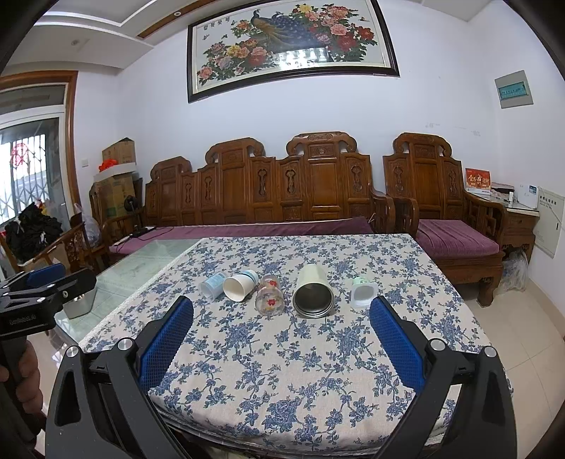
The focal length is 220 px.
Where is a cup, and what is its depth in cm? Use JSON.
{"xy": [238, 286], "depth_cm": 53.7}
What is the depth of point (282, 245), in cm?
88.1
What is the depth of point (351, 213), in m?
1.500
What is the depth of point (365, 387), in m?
0.275
